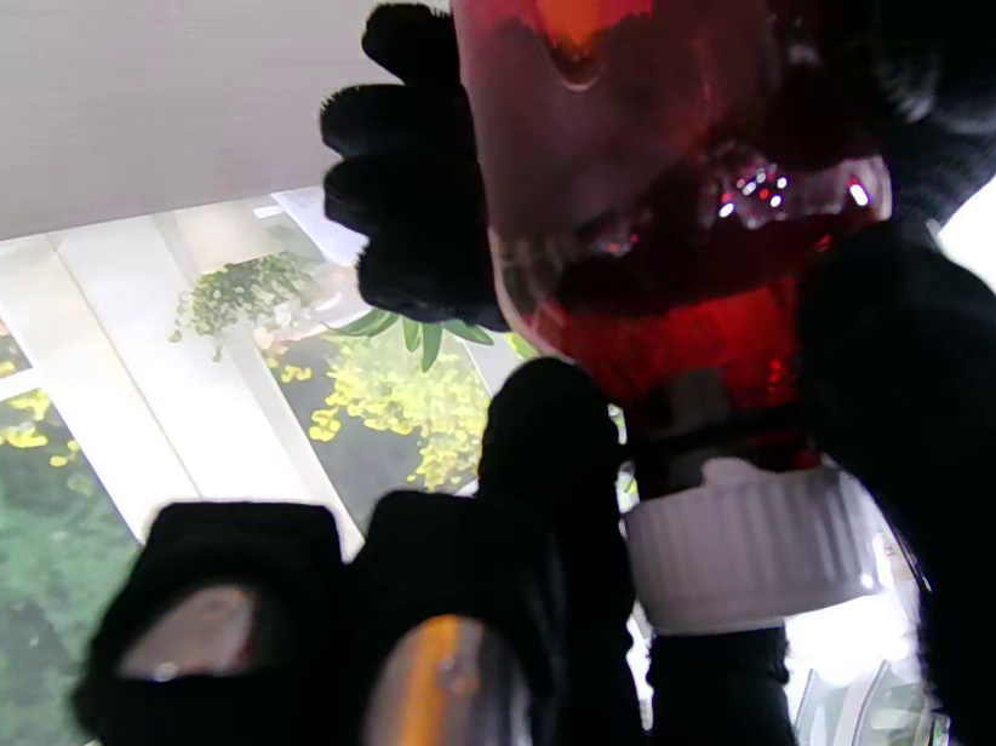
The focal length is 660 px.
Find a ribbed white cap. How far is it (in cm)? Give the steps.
Pixel: (750, 546)
Edge pixels: (744, 461), (768, 625)
Size in the image = sqrt((768 - 744)^2 + (625 - 461)^2) = 166 px
Actual size: about 2.1 cm
Distance = focal length * actual size / size in the image = 660 * 2.1 / 166 = 8.3 cm
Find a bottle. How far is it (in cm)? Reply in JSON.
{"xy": [680, 161], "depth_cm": 8.9}
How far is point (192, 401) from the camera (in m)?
0.45
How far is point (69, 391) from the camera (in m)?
0.41
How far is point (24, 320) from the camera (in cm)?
39.7
